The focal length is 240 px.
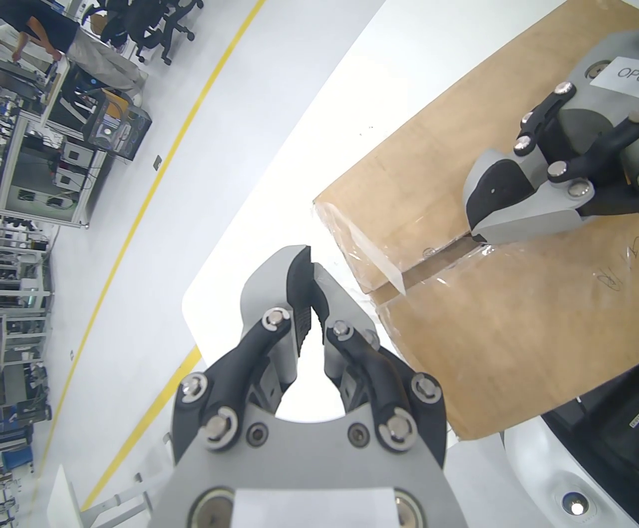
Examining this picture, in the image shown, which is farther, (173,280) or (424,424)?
(173,280)

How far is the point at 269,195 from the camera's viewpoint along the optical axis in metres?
0.533

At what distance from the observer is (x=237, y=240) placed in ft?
1.878

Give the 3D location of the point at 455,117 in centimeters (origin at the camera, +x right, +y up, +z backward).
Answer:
(12.3, 12.6, -19.4)

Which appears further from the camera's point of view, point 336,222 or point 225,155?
point 225,155

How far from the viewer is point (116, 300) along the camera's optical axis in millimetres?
2230

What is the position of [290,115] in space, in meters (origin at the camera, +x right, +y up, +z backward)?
(-0.112, 0.841, -1.307)

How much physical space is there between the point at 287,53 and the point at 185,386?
1836mm

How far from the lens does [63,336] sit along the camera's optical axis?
306.3 cm

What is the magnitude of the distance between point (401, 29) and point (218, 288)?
654 millimetres

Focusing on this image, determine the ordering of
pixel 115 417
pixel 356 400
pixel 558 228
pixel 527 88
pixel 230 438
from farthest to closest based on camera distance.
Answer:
1. pixel 115 417
2. pixel 527 88
3. pixel 558 228
4. pixel 356 400
5. pixel 230 438

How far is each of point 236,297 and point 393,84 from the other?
528mm

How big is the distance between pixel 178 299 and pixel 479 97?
75.23 inches

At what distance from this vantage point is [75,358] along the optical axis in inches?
108.10

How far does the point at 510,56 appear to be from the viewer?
0.181m

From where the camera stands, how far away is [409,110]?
38.9 centimetres

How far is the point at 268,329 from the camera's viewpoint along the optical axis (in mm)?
86

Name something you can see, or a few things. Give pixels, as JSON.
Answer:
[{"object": "clear plastic tape strip", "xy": [384, 267]}]
